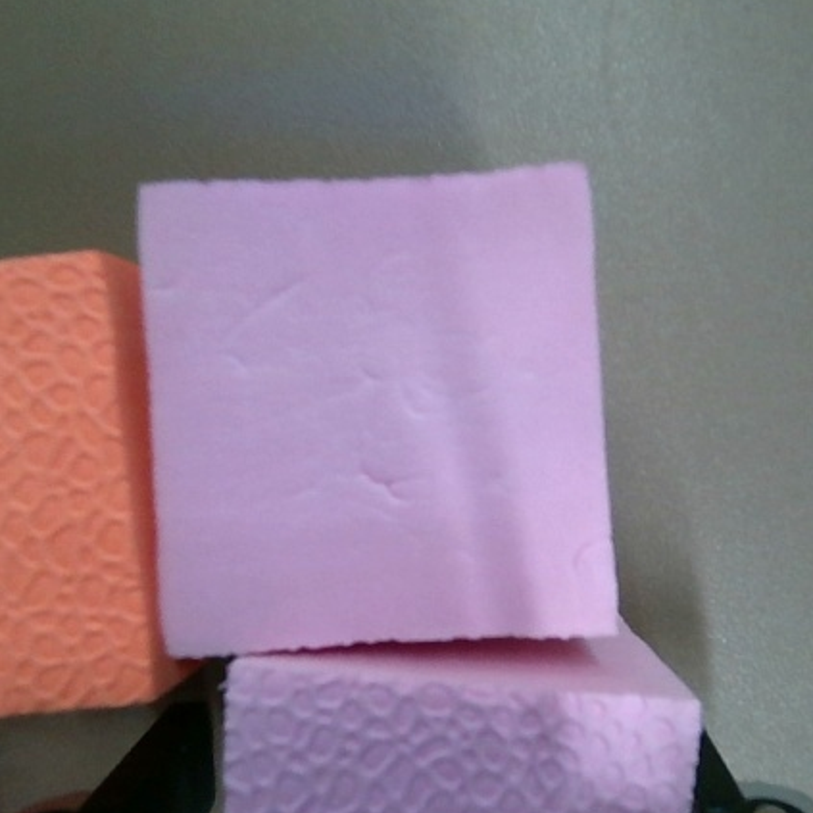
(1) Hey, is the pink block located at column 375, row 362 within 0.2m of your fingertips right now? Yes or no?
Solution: Yes
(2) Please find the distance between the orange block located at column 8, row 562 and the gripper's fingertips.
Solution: The Euclidean distance from the gripper fingertips to the orange block located at column 8, row 562 is 9.3cm.
